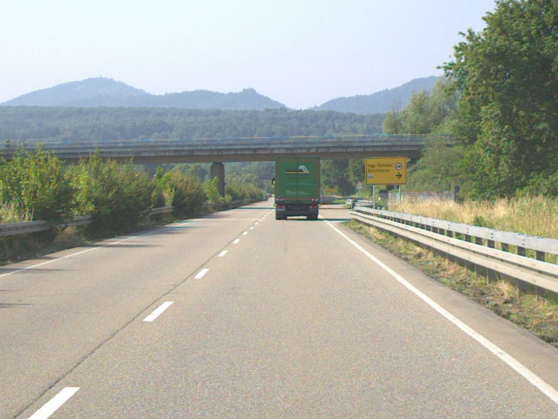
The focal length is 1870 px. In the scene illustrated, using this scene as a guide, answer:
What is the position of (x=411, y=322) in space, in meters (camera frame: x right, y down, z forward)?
(1.61, 1.36, 22.81)

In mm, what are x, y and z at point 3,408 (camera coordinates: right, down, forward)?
(-1985, 1426, 13513)

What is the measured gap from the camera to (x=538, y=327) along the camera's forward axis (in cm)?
2268

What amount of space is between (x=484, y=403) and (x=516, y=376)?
219cm

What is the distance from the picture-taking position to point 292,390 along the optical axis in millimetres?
14910

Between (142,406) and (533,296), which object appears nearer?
(142,406)

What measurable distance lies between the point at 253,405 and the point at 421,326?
334 inches

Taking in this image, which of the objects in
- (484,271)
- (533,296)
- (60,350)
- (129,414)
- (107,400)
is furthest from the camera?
(484,271)

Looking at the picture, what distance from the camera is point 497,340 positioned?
19.9m

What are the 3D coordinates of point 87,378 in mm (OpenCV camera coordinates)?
(-1616, 1414, 15814)

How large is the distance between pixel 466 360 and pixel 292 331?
4.01 m

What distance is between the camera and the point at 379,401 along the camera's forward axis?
14108mm

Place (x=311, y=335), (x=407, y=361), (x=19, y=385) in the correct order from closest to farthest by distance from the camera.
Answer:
(x=19, y=385)
(x=407, y=361)
(x=311, y=335)

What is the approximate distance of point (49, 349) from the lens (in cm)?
1849

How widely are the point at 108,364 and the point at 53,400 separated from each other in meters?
2.79

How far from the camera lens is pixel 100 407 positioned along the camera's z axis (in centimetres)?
1374

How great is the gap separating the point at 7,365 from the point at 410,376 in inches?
145

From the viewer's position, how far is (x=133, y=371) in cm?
1646

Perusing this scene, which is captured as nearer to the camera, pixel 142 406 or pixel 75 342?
pixel 142 406

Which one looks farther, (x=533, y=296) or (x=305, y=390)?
(x=533, y=296)

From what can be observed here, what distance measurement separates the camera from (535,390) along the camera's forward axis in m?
14.9

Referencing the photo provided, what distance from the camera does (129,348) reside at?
18664 mm

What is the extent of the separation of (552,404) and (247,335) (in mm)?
7199
